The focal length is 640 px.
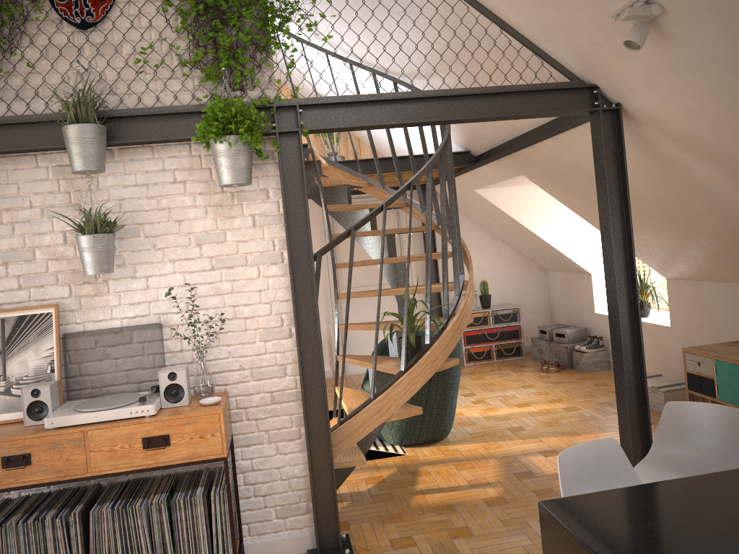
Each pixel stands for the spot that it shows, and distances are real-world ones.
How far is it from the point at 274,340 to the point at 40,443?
1237 millimetres

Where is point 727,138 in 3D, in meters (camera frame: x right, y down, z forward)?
(1.95, -0.61, 3.47)

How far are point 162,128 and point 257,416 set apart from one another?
167cm

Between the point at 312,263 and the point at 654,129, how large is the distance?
2201 millimetres

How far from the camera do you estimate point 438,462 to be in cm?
482

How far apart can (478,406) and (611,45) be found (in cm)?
392

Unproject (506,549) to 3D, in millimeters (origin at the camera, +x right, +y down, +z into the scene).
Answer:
(733, 1597, 3408)

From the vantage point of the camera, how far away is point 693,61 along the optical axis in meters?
3.08

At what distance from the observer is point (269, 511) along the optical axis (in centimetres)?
358

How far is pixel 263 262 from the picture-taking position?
3.58 meters

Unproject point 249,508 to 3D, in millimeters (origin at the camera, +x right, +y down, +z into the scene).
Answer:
(-669, 1443, 3559)

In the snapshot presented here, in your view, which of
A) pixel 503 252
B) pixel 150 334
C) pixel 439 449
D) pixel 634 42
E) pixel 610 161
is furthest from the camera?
pixel 503 252

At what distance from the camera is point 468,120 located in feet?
12.2

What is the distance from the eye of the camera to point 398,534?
146 inches

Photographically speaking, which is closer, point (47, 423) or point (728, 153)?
point (47, 423)

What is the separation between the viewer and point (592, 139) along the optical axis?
3.90 metres

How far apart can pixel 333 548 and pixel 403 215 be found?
541 centimetres

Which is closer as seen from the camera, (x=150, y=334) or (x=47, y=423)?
(x=47, y=423)

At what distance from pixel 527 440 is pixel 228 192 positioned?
10.4ft

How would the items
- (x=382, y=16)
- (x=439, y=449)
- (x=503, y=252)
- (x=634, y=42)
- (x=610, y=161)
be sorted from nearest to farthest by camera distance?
(x=634, y=42) → (x=610, y=161) → (x=382, y=16) → (x=439, y=449) → (x=503, y=252)

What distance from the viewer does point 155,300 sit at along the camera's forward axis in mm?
3490

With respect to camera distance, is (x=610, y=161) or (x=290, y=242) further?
(x=610, y=161)

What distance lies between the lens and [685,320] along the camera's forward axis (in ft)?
19.4
